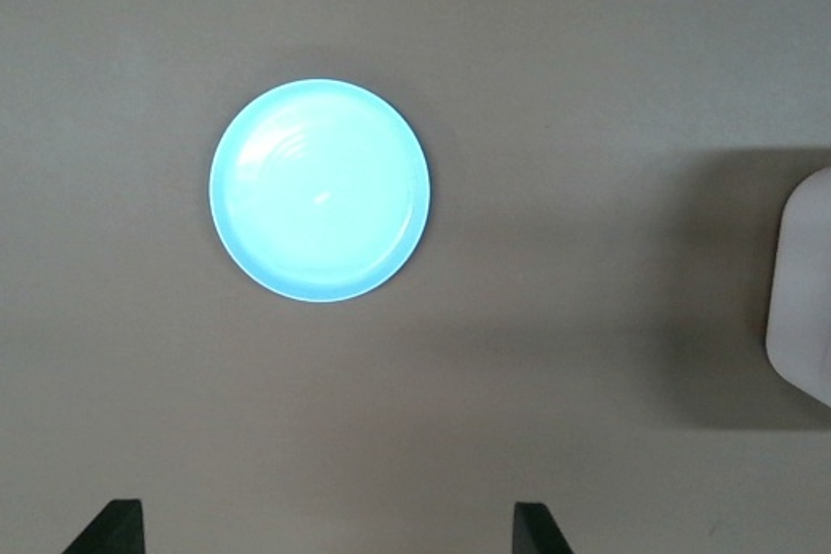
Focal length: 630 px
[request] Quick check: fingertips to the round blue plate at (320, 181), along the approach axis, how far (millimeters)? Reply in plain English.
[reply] The round blue plate: 385 millimetres.
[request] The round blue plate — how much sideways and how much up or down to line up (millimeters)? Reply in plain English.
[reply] You'd go 30 millimetres left and 131 millimetres up.
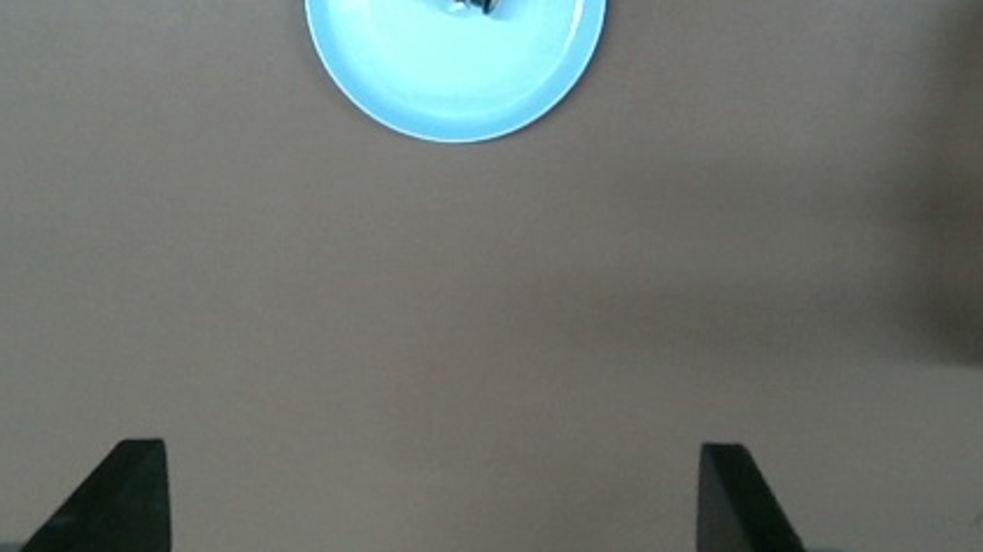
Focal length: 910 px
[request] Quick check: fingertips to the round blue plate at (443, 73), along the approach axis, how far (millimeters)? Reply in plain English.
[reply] The round blue plate: 417 millimetres.
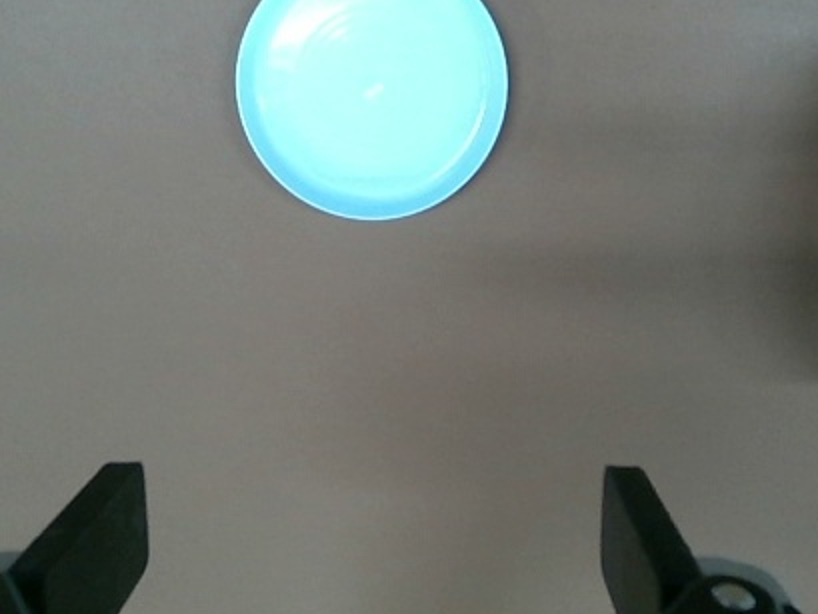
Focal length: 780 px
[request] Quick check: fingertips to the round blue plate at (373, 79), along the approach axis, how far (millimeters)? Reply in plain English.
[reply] The round blue plate: 387 millimetres.
